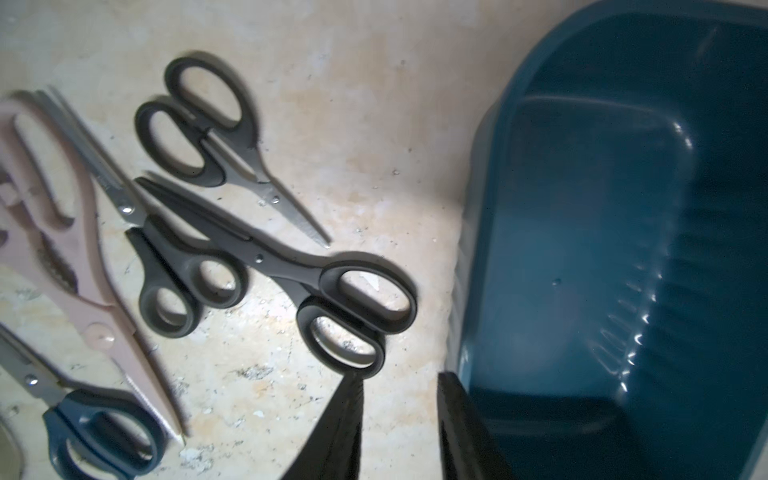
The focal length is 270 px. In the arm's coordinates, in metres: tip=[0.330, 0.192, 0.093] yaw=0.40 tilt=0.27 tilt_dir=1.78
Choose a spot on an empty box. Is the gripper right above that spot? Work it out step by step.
Empty box: pixel (581, 249)
Spot straight below the gripper: (387, 292)
Offset right in the image ≈ 0.124 m
Offset up in the image ≈ 0.027 m
Image right, in the arm's axes = (cos(yaw), sin(yaw)) = (cos(0.40), sin(0.40)) = (0.921, 0.389)
Image up, in the arm's axes = (-sin(yaw), cos(yaw)) = (-0.389, 0.921)
Move = offset right * image right + offset up * image up = 0.124 * (0.921, 0.389) + 0.027 * (-0.389, 0.921) = (0.104, 0.073) m
New position = tip + move = (0.330, 0.192) + (0.104, 0.073) = (0.434, 0.265) m
Length of the move = sqrt(0.104^2 + 0.073^2) = 0.127 m
Lined up (within 0.02 m)? 0.127 >= 0.02, so no
